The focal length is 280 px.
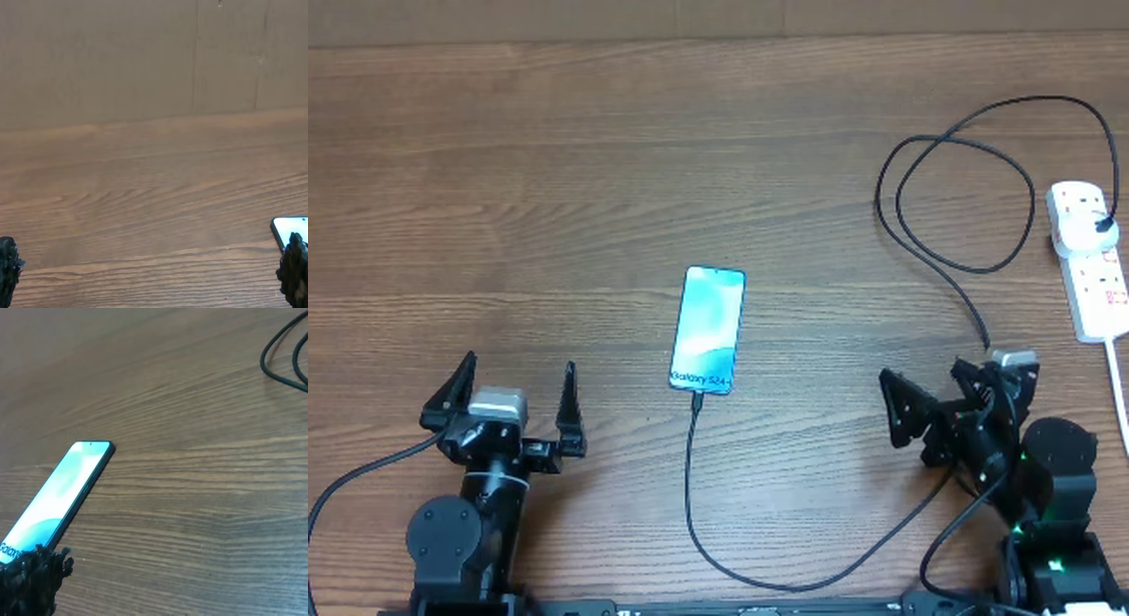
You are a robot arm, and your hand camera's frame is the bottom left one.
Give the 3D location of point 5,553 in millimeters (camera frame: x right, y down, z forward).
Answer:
(-149, 93, 308)

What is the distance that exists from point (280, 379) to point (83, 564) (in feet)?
0.817

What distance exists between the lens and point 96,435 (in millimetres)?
379

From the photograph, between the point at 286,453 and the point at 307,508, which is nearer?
the point at 307,508

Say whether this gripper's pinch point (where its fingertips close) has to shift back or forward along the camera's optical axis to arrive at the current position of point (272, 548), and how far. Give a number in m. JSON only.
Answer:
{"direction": "forward", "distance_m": 0.079}

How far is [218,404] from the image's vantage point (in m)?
0.292

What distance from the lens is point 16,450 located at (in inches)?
18.88

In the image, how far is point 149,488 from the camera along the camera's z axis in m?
0.269

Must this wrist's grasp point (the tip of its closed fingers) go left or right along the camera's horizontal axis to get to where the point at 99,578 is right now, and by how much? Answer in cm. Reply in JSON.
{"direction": "left", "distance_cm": 5.7}

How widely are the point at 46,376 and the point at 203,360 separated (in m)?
0.426

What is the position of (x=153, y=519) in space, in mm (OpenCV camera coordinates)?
(1, 50, 241)

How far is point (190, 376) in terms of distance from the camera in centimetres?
35.5

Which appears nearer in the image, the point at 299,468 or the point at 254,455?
the point at 299,468

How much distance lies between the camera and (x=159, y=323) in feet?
1.753

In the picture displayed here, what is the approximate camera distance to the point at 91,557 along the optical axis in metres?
0.253

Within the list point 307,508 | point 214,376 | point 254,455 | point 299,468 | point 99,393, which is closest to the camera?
point 307,508

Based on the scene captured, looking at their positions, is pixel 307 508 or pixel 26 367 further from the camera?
pixel 26 367

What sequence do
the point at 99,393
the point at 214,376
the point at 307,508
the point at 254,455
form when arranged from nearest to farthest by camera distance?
the point at 307,508 → the point at 254,455 → the point at 214,376 → the point at 99,393

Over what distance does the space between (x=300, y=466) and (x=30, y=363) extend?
80.2 centimetres

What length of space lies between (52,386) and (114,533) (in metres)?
0.440

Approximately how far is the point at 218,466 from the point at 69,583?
16.1 cm

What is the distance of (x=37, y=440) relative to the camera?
1.519ft

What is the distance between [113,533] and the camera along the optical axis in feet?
0.842

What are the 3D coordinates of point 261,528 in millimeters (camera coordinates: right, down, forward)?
(75, 46, 185)

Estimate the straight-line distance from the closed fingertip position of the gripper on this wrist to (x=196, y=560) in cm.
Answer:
11.0

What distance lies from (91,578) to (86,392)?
336mm

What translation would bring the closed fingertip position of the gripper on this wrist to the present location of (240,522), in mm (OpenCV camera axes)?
(49, 10, 102)
